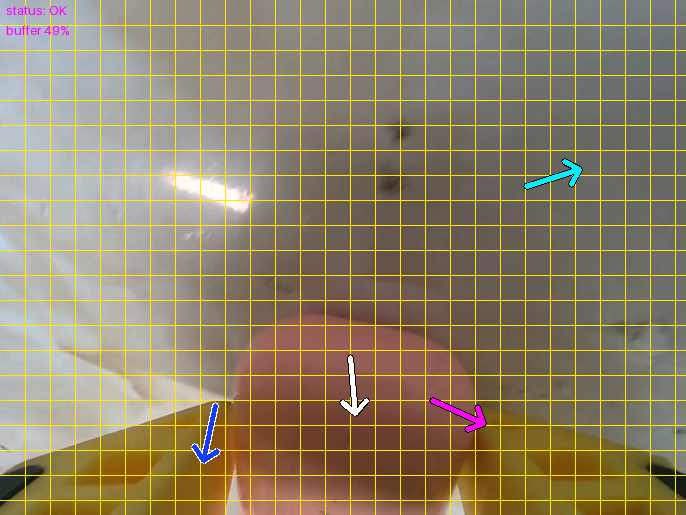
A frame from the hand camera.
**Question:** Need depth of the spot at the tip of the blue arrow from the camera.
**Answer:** I'd estimate 7.4 centimetres.

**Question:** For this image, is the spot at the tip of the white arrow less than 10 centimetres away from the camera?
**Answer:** Yes

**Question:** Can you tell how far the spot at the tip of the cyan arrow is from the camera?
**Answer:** Approximately 6.3 centimetres.

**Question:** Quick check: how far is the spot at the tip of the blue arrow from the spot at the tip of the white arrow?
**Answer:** I get 2.8 centimetres.

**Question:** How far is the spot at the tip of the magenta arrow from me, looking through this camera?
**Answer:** It's roughly 7.9 centimetres from the lens.

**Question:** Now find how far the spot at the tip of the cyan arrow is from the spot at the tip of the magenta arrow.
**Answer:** They're about 4.8 centimetres apart.

